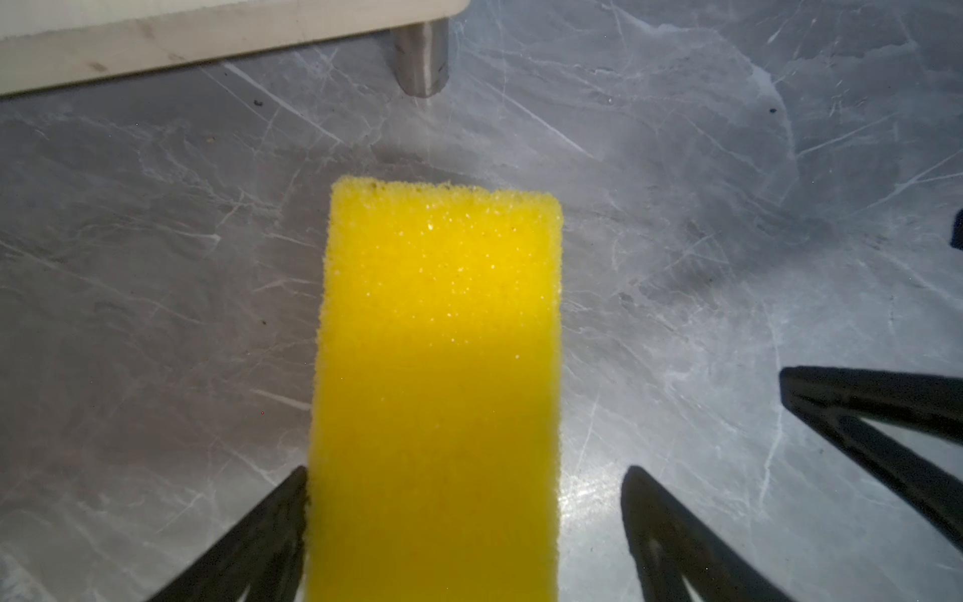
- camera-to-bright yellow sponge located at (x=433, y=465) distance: 9 cm
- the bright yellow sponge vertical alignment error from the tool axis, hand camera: up by 1 cm
